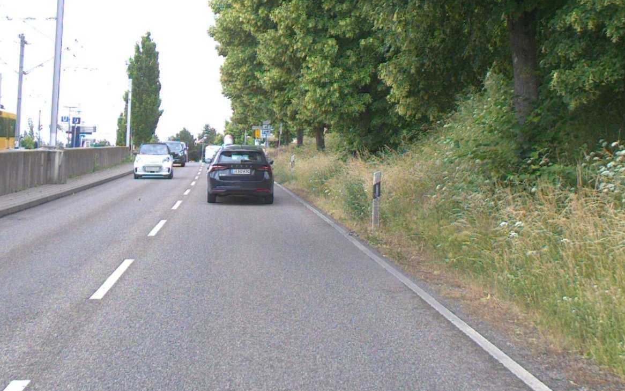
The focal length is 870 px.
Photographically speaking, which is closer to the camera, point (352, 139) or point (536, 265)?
point (536, 265)

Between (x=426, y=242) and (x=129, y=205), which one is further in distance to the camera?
(x=129, y=205)

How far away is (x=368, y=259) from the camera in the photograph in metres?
12.0

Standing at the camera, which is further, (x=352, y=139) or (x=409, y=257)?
(x=352, y=139)

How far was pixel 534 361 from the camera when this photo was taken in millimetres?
6578

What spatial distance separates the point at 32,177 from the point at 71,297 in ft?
56.2

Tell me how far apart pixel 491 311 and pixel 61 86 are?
22712 millimetres

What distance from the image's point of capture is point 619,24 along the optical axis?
10.4 meters

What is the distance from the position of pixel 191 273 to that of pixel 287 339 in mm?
3622

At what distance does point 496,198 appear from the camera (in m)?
12.1

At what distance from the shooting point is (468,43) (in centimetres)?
1568

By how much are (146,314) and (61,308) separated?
79 centimetres

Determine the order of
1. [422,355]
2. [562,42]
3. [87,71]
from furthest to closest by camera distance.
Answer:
1. [87,71]
2. [562,42]
3. [422,355]

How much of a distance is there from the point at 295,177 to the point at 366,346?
2771 centimetres

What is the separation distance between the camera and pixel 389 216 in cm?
1585

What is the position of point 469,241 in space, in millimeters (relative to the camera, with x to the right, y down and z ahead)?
(2029, 562, 11417)

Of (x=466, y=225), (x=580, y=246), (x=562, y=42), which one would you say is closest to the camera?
(x=580, y=246)

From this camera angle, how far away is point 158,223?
16.9m

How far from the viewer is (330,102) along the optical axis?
81.7 feet

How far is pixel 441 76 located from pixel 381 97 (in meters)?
12.1

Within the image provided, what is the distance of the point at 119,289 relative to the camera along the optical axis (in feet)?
30.2

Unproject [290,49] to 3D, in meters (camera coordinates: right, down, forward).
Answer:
(-0.65, -4.15, 25.59)

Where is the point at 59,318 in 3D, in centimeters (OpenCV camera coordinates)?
(-227, 106, 772)
